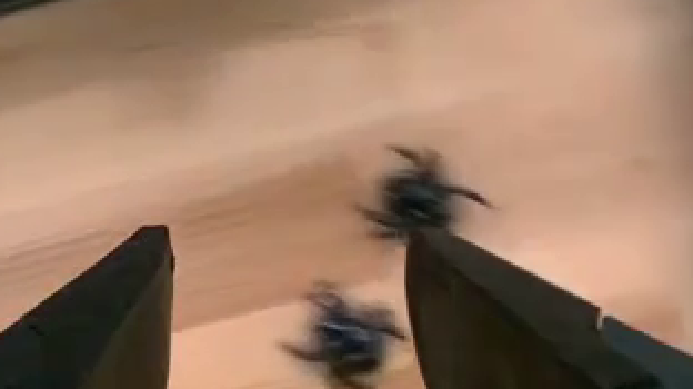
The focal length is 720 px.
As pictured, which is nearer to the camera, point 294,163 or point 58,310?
point 58,310

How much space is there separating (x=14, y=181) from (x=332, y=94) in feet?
0.301

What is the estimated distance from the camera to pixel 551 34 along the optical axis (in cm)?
19.7

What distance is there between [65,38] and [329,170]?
81 mm

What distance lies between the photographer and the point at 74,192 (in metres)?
0.192

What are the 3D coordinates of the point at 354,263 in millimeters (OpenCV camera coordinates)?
(1, 18, 202)

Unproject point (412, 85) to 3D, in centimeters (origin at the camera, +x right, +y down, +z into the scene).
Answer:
(1.7, -2.9, 19.6)

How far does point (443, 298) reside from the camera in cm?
9.4

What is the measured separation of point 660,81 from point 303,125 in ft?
0.309

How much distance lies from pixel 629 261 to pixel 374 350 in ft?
0.237

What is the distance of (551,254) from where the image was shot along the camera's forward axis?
0.206 metres

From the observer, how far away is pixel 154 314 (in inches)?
3.42

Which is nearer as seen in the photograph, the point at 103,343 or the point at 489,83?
the point at 103,343

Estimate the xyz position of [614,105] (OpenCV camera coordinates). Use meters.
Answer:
(0.069, -0.024, 0.201)

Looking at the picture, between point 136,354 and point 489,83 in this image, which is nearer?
point 136,354

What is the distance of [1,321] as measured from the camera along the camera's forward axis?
19.6 centimetres

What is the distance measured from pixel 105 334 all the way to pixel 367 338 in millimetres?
141

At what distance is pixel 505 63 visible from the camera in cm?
19.7

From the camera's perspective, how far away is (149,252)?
93mm

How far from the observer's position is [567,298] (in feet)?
0.278

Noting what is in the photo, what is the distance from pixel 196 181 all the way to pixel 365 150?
0.153 feet
